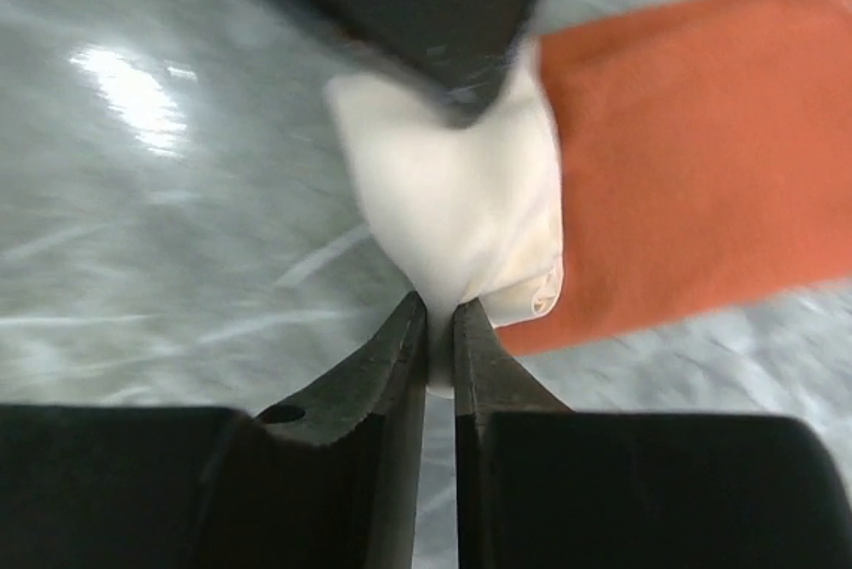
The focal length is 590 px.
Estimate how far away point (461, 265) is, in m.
0.13
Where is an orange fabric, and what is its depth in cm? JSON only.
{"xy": [743, 126], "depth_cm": 15.3}
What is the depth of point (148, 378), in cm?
14.7
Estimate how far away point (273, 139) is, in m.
0.14
